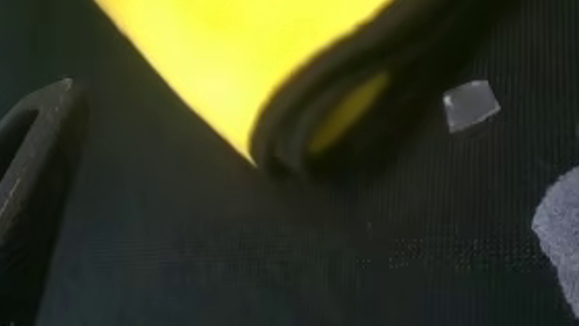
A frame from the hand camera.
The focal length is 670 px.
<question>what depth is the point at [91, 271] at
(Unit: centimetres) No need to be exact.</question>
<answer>~28 centimetres</answer>
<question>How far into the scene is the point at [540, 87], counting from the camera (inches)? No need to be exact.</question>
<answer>~8 inches</answer>
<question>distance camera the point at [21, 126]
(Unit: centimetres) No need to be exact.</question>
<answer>~11 centimetres</answer>
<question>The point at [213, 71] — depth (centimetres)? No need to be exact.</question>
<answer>~24 centimetres</answer>
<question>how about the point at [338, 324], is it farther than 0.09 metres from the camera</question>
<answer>yes</answer>
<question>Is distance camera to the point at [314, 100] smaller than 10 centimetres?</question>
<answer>no</answer>
